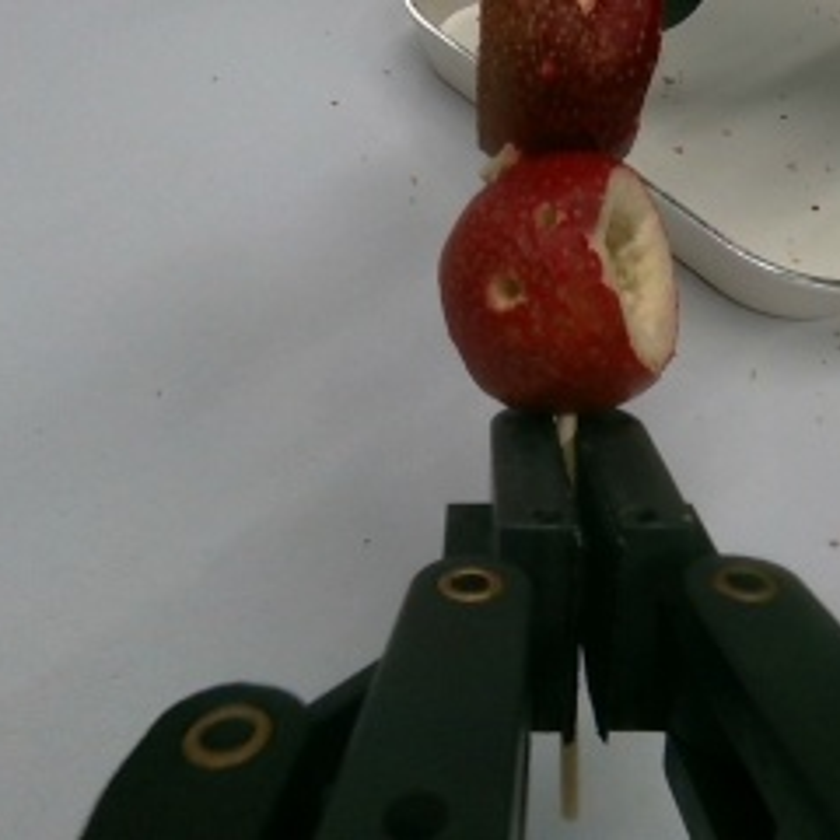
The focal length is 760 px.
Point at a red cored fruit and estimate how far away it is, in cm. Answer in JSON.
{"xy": [554, 264], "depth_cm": 7.9}
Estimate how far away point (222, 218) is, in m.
0.170
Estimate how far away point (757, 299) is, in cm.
16.0
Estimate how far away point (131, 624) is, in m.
0.123
